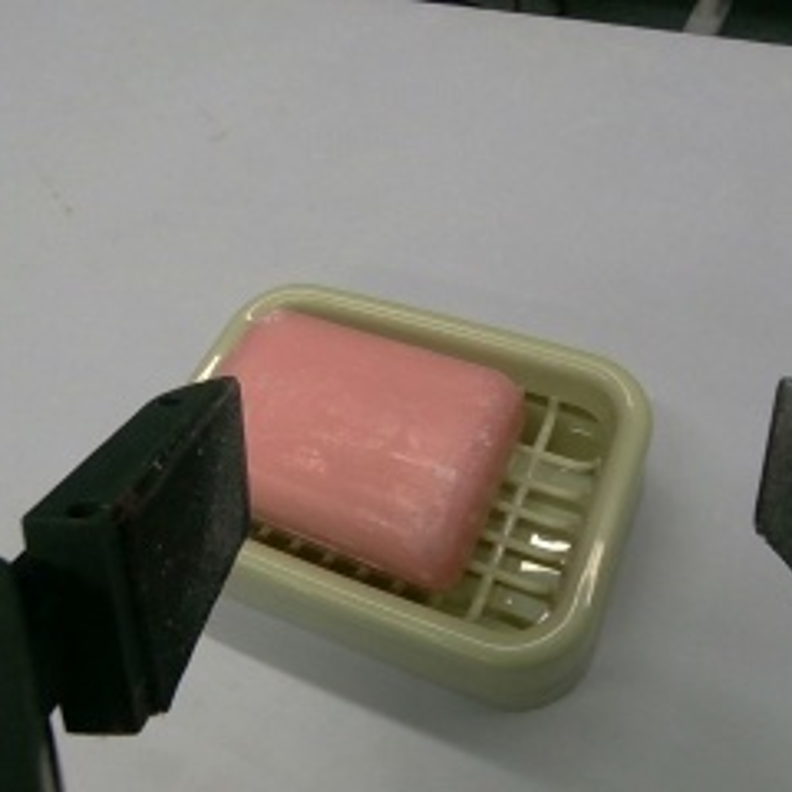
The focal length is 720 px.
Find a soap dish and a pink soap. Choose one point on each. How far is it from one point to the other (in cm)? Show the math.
Soap dish: at (490, 635), depth ≈ 15.1 cm
Pink soap: at (384, 420), depth ≈ 16.7 cm
Gap in the image plane ≈ 5.0 cm
Depth gap = 16.7 − 15.1 = 1.6 cm
Total distance = √(gap in the image plane² + depth gap²) = √(5.0² + 1.6²) = 5.2 cm
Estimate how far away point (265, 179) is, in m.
0.293
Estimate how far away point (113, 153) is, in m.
0.315
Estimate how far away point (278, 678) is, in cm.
18.1
